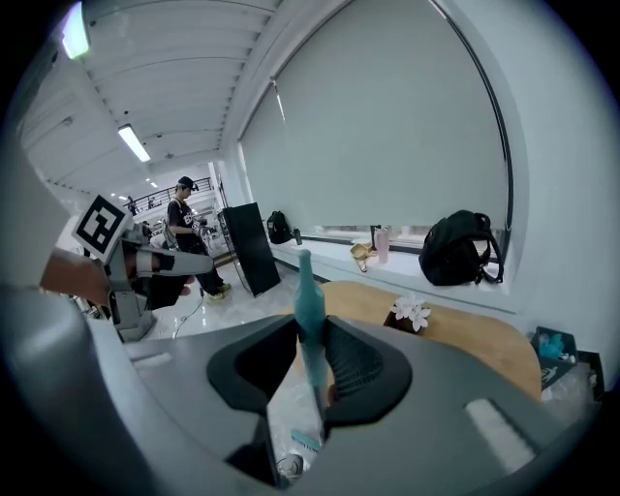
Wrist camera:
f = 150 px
- From the camera, how far is the broom @ 306,281 (meters)? No need to be exact. Digits only.
= 0.1
- Would you say the surface at 367,276 or the surface at 249,150 is farther from the camera?
= surface at 249,150
- Who's closer to the camera, the surface at 206,292 or the surface at 239,179?
= surface at 206,292
- What's the straight distance from the broom @ 306,281 over to the surface at 336,109 (meters)? No need to be exact. Digits only.
= 1.4
- What depth would a depth sensor at the camera report for the surface at 238,201 (meters)? No need to be exact. Digits only.
= 3.2
- Quick check: how far is the surface at 238,201 from the surface at 367,276 (meters)? No need to be exact. Digits only.
= 3.3
- Depth estimate for the surface at 336,109, please. (Unit: meters) No need to be exact. Digits only.
= 0.9
- Tell me how far it is between the surface at 249,150 and the surface at 412,177. (Unit: meters) No need to be exact. Digits only.
= 2.7
